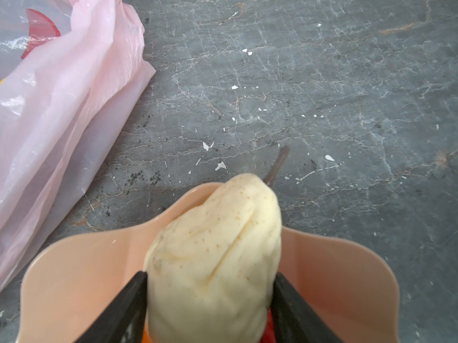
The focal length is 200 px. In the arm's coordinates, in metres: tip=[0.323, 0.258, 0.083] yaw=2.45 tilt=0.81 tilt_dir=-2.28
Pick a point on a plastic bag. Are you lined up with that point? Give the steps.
Plastic bag: at (23, 161)
Going straight down, the gripper lands at: (207, 280)
Offset right in the picture ≈ -0.105 m
Offset up in the picture ≈ 0.059 m
Picture right, in the arm's axes = (cos(yaw), sin(yaw)) = (cos(2.45), sin(2.45)) = (-0.770, 0.638)
Picture up, in the arm's axes = (-sin(yaw), cos(yaw)) = (-0.638, -0.770)
Move = offset right × picture right + offset up × picture up = -0.105 × (-0.770, 0.638) + 0.059 × (-0.638, -0.770) = (0.043, -0.112) m
New position = tip + move = (0.323, 0.258) + (0.043, -0.112) = (0.366, 0.146) m
Length of the move = √(0.043² + (-0.112)²) = 0.120 m
Lined up (within 0.02 m)? 0.120 ≥ 0.02, so no
